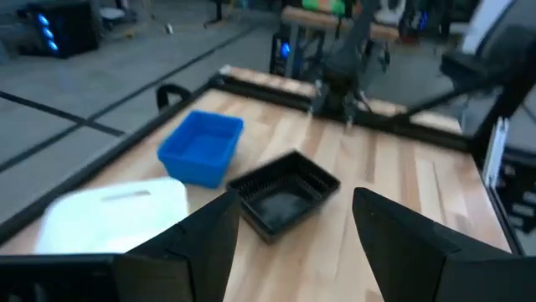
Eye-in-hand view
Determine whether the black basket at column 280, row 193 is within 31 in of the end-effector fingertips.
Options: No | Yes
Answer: Yes
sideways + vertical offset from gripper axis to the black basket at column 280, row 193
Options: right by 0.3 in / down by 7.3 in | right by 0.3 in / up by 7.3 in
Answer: right by 0.3 in / down by 7.3 in
